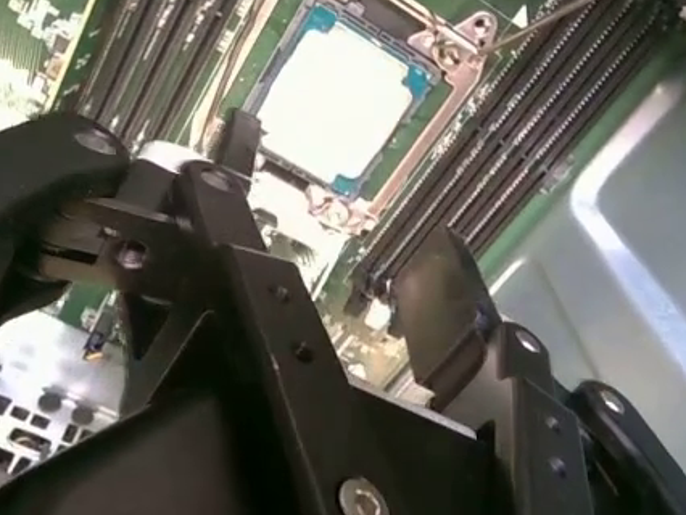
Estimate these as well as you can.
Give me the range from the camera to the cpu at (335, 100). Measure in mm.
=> Maybe 209 millimeters.
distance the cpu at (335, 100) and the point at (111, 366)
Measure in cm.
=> 17.3 centimeters or so.
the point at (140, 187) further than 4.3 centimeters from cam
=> yes
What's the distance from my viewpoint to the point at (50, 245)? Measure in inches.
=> I'd estimate 3.6 inches.
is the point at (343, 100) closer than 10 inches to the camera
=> yes
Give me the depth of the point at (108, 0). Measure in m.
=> Somewhere near 0.181 meters.
